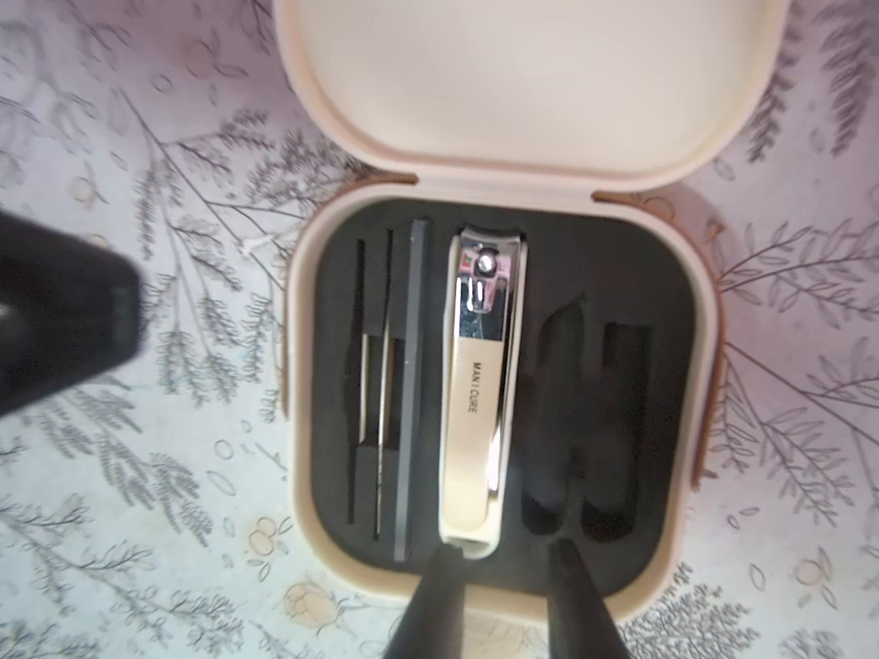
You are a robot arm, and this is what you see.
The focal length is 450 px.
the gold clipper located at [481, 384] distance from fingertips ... 0.042 meters.
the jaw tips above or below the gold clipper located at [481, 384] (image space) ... Below.
